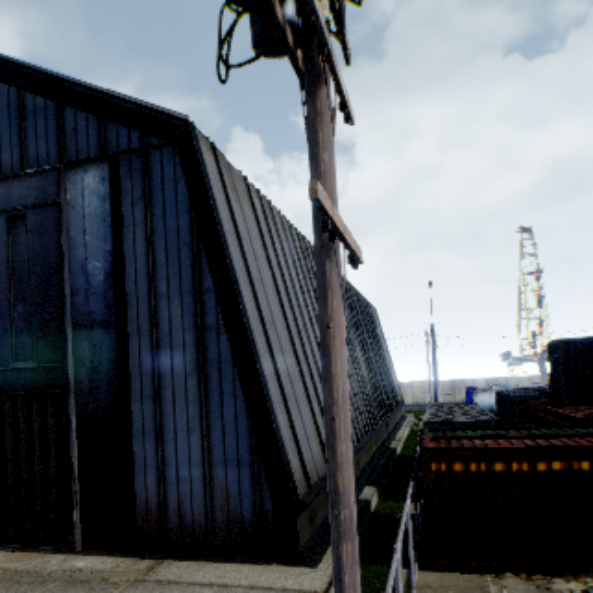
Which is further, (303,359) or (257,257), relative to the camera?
(303,359)

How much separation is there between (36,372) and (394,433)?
31.4m

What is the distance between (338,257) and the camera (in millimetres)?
4877

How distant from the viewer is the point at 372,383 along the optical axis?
36105mm

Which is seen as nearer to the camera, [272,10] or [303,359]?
[272,10]

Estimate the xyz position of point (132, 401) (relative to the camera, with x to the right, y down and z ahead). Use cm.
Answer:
(-435, 279, 1493)

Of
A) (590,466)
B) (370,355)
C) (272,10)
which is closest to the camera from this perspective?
(272,10)

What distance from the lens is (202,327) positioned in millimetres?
14749

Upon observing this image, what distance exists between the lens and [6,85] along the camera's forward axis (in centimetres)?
1694

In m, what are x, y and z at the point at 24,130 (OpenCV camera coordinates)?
(-7.77, -4.67, 16.64)

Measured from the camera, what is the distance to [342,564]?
14.8 feet

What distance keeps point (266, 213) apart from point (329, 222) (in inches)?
682

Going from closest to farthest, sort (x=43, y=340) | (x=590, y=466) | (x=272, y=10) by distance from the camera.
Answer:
1. (x=272, y=10)
2. (x=590, y=466)
3. (x=43, y=340)

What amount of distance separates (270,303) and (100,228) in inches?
205

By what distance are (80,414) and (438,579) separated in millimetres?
9911

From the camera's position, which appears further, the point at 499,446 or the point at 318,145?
the point at 499,446

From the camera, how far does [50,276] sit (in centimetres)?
1571

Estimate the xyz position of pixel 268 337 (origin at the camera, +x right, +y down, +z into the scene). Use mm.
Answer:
(-780, 1118, 15434)

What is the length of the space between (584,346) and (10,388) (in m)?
24.3

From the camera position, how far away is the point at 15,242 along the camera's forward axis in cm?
1626

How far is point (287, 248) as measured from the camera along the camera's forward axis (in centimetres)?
2298

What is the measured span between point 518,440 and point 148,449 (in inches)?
388

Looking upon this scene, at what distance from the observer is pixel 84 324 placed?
1549cm
